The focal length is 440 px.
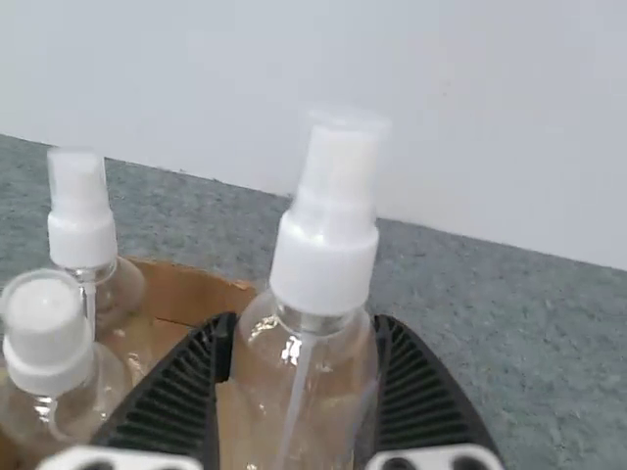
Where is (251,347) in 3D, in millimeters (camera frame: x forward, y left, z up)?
(112, 18, -28)

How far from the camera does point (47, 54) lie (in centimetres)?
33.3

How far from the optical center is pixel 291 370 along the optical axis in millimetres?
111

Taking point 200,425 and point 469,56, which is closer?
point 200,425

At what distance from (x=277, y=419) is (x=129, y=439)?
46mm

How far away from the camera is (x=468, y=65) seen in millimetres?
327

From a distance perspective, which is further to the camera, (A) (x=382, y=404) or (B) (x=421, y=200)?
(B) (x=421, y=200)

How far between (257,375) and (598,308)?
366mm

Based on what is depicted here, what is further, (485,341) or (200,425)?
(485,341)

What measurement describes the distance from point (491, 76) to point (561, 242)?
0.18m

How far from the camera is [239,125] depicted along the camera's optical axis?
359 millimetres

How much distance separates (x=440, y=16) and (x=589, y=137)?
0.516ft

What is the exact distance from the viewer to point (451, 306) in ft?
1.16

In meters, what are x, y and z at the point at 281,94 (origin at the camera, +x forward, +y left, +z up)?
(0.344, 0.032, 0.110)

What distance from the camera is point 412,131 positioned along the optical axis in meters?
0.36

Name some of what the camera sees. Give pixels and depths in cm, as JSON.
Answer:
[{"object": "held bottle", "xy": [311, 382], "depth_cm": 11.2}]

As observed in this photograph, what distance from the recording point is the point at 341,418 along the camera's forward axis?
0.389ft

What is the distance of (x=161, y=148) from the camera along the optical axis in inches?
14.96
